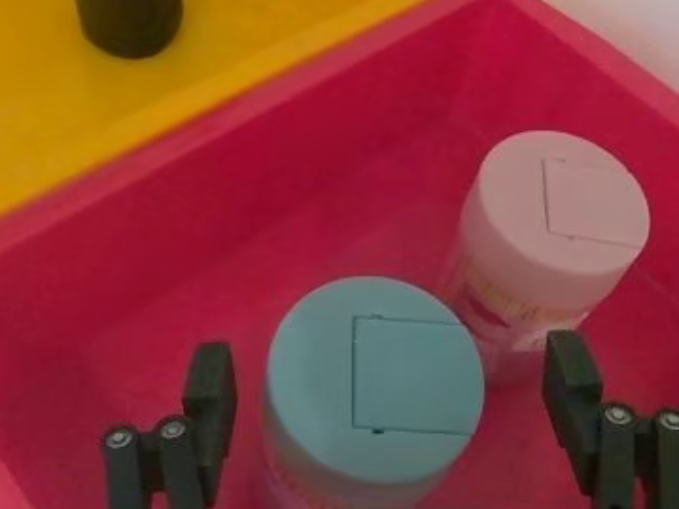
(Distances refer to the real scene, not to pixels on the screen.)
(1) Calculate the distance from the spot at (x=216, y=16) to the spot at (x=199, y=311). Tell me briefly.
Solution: Somewhere around 15.6 centimeters.
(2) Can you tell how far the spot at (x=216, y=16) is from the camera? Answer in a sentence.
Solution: It's roughly 34.8 centimeters from the lens.
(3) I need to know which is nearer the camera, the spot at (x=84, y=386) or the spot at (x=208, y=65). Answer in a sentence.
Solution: It's the spot at (x=84, y=386).
